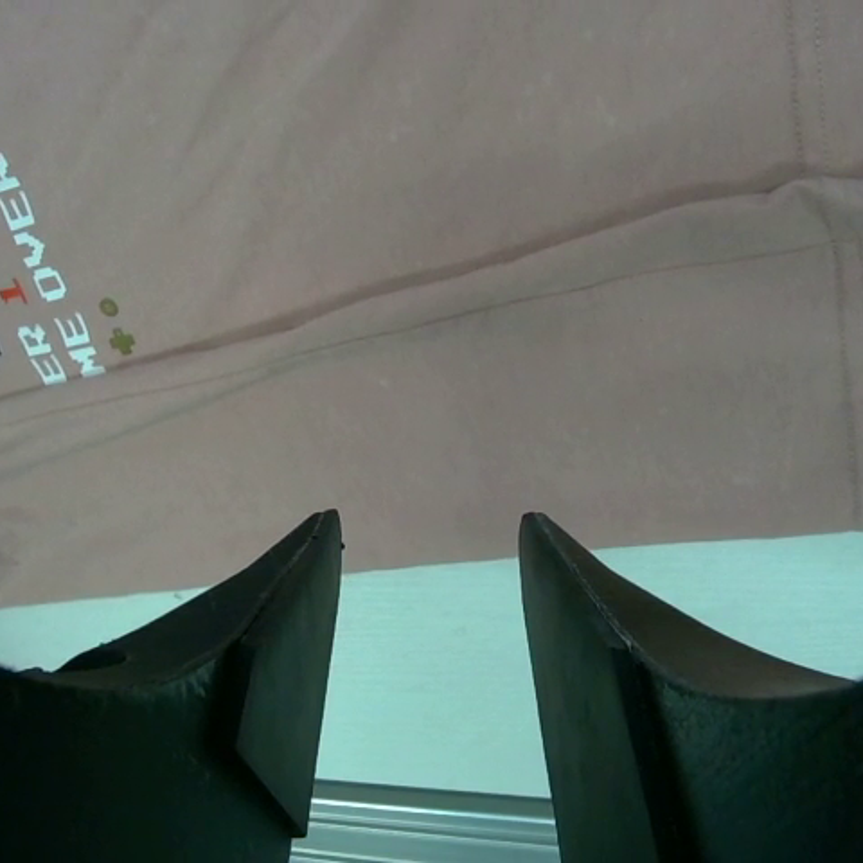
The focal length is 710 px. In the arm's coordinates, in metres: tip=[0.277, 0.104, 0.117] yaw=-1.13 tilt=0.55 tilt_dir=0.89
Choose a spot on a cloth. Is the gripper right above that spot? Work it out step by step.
Cloth: at (211, 270)
Going straight down, the gripper lands at: (510, 382)
Gap right in the image ≈ -0.110 m
Gap up in the image ≈ 0.034 m
Image right, in the arm's axes = (cos(yaw), sin(yaw)) = (cos(-1.13), sin(-1.13)) = (0.427, -0.904)
Image up, in the arm's axes = (-sin(yaw), cos(yaw)) = (0.904, 0.427)
Move = gap right × image right + gap up × image up = -0.110 × (0.427, -0.904) + 0.034 × (0.904, 0.427) = (-0.016, 0.114) m
New position = tip + move = (0.277, 0.104) + (-0.016, 0.114) = (0.261, 0.218) m
Length of the move = √((-0.016)² + 0.114²) = 0.115 m
Lined up (within 0.02 m)? 0.115 ≥ 0.02, so no
